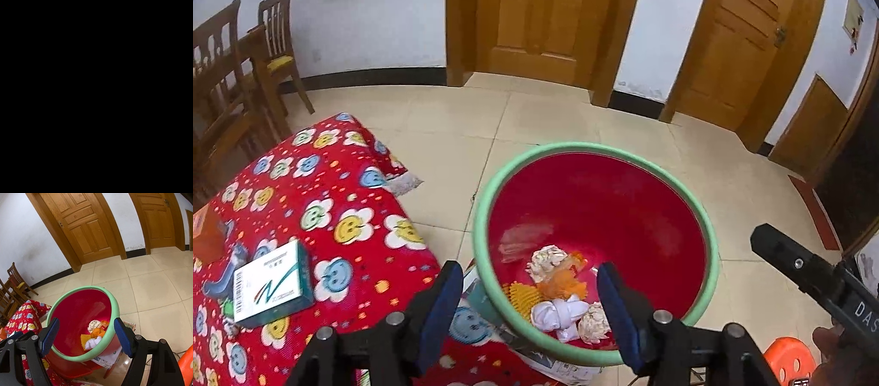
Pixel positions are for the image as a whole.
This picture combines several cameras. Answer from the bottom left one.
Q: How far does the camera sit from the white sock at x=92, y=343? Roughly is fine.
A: The white sock at x=92, y=343 sits about 0.33 meters away.
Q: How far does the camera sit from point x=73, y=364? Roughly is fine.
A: Point x=73, y=364 sits about 0.25 meters away.
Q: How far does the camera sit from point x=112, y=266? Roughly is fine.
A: Point x=112, y=266 sits about 1.39 meters away.
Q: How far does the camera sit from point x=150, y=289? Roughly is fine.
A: Point x=150, y=289 sits about 0.84 meters away.
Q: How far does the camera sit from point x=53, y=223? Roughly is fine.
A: Point x=53, y=223 sits about 1.09 meters away.
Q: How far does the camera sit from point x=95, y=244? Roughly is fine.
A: Point x=95, y=244 sits about 1.49 meters away.
